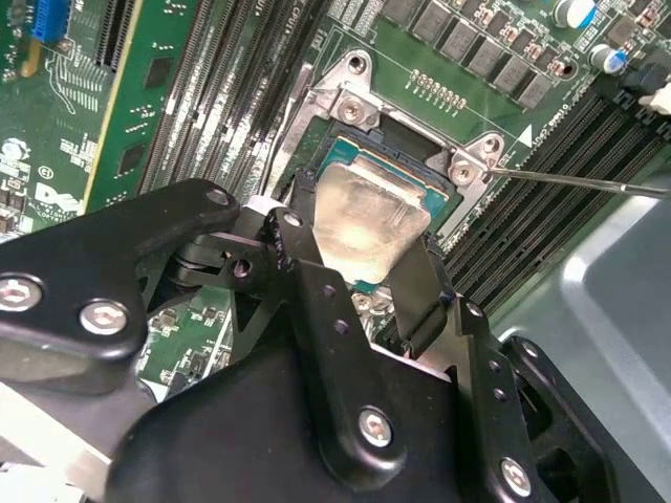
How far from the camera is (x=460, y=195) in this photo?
159mm

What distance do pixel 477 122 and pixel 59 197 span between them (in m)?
0.16

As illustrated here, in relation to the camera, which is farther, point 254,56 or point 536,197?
point 536,197

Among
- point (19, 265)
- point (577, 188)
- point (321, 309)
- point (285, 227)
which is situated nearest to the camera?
point (19, 265)

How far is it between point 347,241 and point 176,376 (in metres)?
0.13

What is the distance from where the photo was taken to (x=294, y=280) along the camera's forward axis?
8.8cm

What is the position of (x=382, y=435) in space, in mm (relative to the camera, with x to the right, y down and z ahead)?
(7, 28, 62)

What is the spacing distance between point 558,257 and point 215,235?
0.481 feet

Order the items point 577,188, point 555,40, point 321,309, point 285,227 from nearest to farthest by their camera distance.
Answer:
1. point 321,309
2. point 285,227
3. point 555,40
4. point 577,188

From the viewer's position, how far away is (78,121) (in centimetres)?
14.2

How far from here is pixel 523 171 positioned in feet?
0.50

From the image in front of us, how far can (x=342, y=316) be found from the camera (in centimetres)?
8.2

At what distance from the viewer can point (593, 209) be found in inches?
6.40

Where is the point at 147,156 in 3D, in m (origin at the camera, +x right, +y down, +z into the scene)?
(-0.065, -0.032, 0.144)

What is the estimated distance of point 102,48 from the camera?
121mm

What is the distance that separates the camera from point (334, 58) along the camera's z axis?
0.13 meters

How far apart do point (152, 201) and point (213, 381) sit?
0.147ft

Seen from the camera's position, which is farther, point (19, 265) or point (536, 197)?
point (536, 197)

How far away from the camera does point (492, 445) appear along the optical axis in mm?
71

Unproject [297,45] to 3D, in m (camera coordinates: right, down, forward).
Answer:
(-0.011, -0.063, 0.129)

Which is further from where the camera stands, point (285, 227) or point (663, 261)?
point (663, 261)

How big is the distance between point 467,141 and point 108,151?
11.6cm

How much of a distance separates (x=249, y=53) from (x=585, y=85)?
11.1cm
